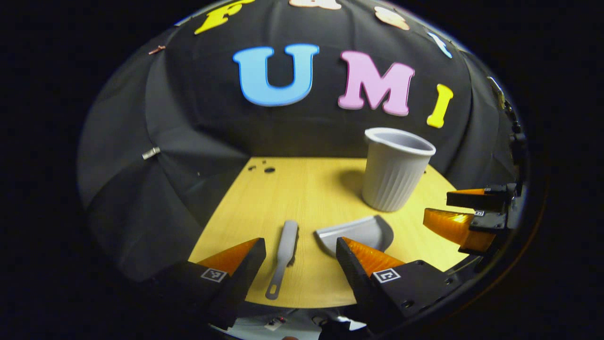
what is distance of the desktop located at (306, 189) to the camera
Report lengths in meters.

0.45 m, roughly.

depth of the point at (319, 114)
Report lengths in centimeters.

46 cm, roughly.

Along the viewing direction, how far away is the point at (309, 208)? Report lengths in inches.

I'd say 15 in.

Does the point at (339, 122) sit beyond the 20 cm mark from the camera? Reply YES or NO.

YES

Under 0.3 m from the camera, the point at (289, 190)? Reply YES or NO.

NO

